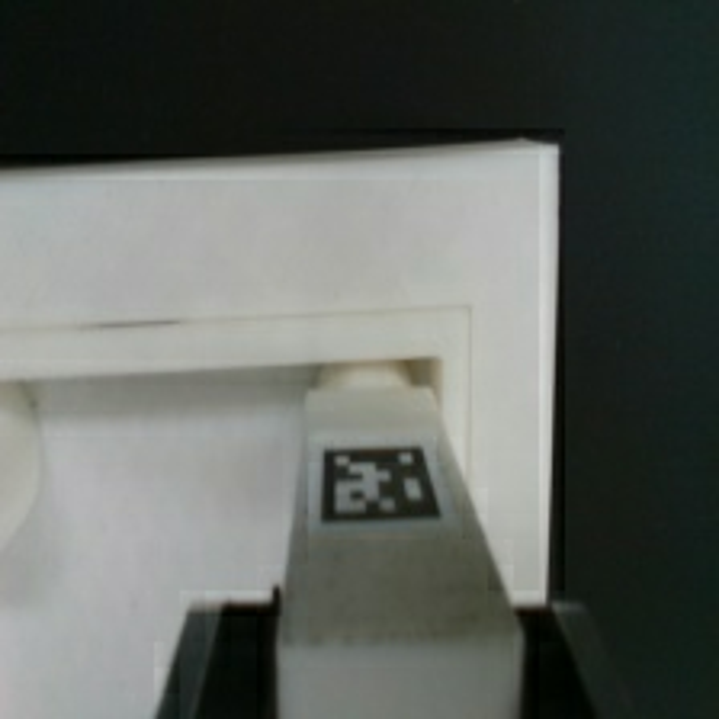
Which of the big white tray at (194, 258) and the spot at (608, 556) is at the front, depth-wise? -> the big white tray at (194, 258)
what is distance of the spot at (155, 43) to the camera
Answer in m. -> 0.137 meters
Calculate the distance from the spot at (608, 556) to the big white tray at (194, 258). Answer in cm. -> 13.2 centimeters
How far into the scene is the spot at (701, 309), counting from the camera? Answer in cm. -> 14.8 centimeters
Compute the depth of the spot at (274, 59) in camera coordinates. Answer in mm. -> 137 millimeters
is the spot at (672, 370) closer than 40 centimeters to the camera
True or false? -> true
